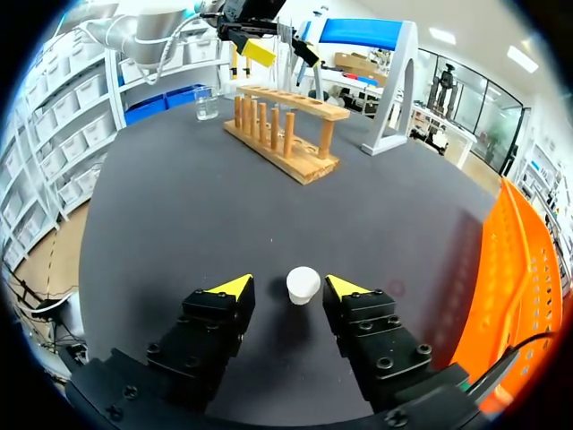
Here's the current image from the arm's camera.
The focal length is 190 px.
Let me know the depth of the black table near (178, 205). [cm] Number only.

19.2

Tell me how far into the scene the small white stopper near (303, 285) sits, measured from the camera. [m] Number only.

0.111

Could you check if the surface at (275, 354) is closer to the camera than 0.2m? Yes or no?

yes

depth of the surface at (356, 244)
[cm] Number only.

16.7

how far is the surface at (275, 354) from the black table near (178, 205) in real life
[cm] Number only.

18.2

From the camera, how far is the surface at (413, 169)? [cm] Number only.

27.8

